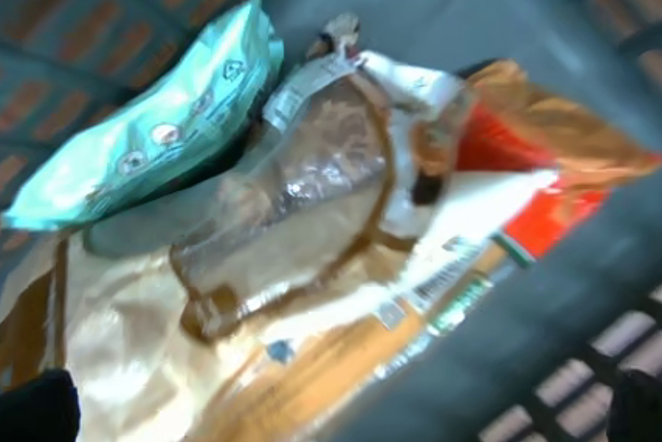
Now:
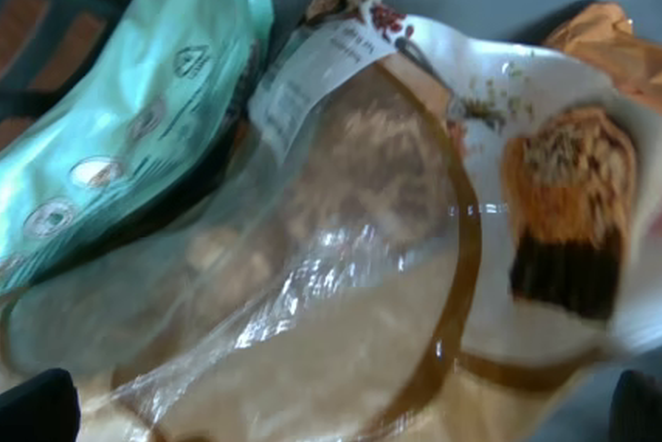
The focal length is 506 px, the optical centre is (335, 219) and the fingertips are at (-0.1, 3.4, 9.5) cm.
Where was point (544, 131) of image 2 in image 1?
[438, 119]
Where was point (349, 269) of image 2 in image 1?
[318, 189]
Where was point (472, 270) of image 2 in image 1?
[388, 189]
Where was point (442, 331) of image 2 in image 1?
[370, 222]
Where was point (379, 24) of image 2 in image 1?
[348, 56]
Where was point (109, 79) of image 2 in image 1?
[184, 74]
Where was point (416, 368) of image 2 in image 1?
[353, 241]
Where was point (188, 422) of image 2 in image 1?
[215, 283]
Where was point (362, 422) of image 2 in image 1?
[319, 270]
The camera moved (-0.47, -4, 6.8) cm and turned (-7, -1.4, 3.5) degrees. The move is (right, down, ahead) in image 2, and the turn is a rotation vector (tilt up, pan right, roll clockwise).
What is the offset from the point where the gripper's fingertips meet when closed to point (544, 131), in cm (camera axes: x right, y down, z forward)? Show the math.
Same point in image 1: (438, 119)
Lens distortion: small
Without the rotation = (438, 119) rotated by (7, 1.4, -3.5) degrees = (446, 45)
Shift in x = 446 - 544 = -98 px
Pixels from centre = 446 - 335 = 111 px
Depth = (focal length * move right - pixels from centre * move ahead) / shift = (506 * (-0.47) - 111 * 6.8) / (-98) = (-237.82 - 754.8) / (-98) = -992.62 / (-98) = 10.1 cm
Right of the camera = (x - centre x) * depth / focal length = (544 - 335) * 10.1 / 506 = 4.2 cm
Down from the camera = (y - centre y) * depth / focal length = (131 - 219) * 10.1 / 506 = -1.8 cm
From the fingertips = (right, down, depth) - fingertips = (4.2, -1.8, 10.1) - (-0.1, 3.4, 9.5) = (4.3, -5.2, 0.6) cm
Is that point where the fingertips would close? no
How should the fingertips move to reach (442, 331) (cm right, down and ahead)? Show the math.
Same point in image 1: (370, 222)
Lens distortion: small
Without the rotation = (370, 222) rotated by (7, 1.4, -3.5) degrees = (381, 157)
Shift in y = 157 - 331 = -174 px
Pixels from centre = 157 - 219 = -62 px
Depth = (focal length * move down - pixels from centre * move ahead) / shift = (506 * (-4) - (-62) * 6.8) / (-174) = (-2024 - (-421.6)) / (-174) = -1602.4 / (-174) = 9.2 cm
Right of the camera = (x - centre x) * depth / focal length = (442 - 335) * 9.2 / 506 = 1.9 cm
Down from the camera = (y - centre y) * depth / focal length = (331 - 219) * 9.2 / 506 = 2.0 cm
From the fingertips = (right, down, depth) - fingertips = (1.9, 2.0, 9.2) - (-0.1, 3.4, 9.5) = (2.0, -1.4, -0.3) cm
Is that point where the fingertips would close? maybe
